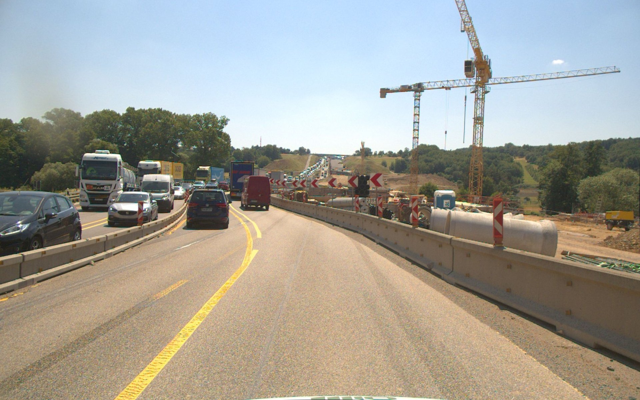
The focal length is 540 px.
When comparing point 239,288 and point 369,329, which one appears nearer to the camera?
point 369,329

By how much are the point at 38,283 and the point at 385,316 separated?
5.80 m

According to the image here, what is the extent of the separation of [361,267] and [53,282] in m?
5.99

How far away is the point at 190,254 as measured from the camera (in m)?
13.6

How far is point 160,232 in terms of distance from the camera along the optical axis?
1927 centimetres

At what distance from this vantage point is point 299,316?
6.91 m

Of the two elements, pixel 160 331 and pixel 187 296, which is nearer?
pixel 160 331

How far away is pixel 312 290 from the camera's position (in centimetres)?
884

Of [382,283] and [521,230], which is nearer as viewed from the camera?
[382,283]

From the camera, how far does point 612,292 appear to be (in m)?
5.64

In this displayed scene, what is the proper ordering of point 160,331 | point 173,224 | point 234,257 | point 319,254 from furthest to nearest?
point 173,224 → point 319,254 → point 234,257 → point 160,331

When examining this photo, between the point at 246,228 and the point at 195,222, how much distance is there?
2.58 meters

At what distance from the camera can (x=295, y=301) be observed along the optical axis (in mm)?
8004

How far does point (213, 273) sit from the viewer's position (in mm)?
10436

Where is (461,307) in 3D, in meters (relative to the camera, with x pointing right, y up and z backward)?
(1.94, -1.51, -7.65)

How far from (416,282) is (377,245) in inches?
272

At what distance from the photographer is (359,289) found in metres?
8.93

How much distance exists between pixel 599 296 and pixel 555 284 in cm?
76

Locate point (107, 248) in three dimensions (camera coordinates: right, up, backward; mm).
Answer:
(-5127, -1167, -12679)

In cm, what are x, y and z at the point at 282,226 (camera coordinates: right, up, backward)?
(-202, -135, -2546)

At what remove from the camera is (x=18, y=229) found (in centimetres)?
1106

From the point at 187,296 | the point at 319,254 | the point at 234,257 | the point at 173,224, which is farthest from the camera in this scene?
the point at 173,224

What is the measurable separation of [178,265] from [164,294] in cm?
346
